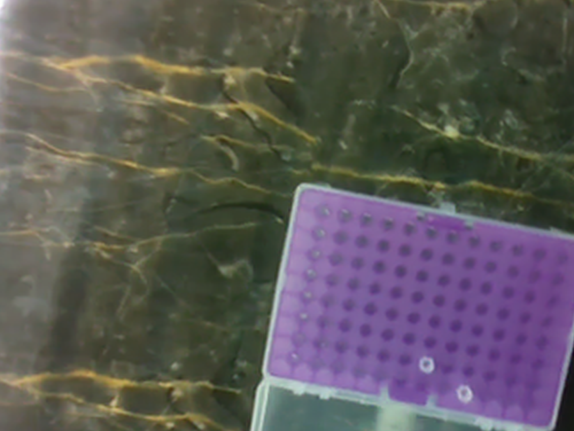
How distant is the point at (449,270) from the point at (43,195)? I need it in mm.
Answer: 190 mm
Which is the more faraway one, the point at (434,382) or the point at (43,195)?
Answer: the point at (43,195)
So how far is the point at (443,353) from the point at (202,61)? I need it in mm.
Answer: 168 mm
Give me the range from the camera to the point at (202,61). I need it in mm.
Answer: 370 mm
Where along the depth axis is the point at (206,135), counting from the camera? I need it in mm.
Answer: 372 mm
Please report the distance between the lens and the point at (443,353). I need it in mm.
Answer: 321 mm
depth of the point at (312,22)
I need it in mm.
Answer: 362 mm
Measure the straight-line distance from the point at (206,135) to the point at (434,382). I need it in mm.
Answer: 151 mm
